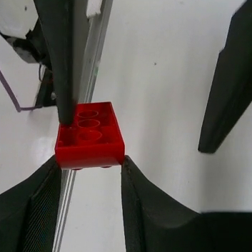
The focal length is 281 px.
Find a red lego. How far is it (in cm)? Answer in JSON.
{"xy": [90, 134], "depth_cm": 14.4}
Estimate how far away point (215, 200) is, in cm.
32.8
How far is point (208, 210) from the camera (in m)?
0.329
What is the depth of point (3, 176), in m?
0.585
